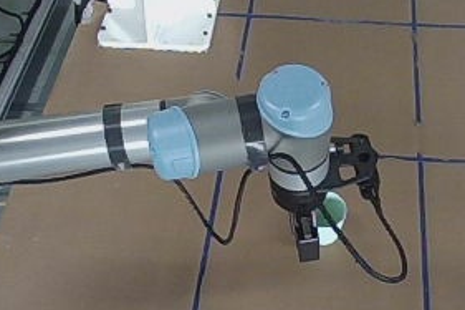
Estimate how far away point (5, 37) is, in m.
2.462
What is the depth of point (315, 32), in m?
1.451
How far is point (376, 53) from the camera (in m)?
1.405
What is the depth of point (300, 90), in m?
0.611
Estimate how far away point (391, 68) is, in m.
1.379
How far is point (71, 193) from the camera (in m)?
1.189
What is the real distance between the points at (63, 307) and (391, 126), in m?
0.720
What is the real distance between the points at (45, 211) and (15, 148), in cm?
48.5
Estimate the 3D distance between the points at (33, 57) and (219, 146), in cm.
215.5
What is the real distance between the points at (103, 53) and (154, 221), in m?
0.474
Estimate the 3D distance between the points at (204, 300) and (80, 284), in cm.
22.5
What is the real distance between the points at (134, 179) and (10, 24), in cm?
167.9
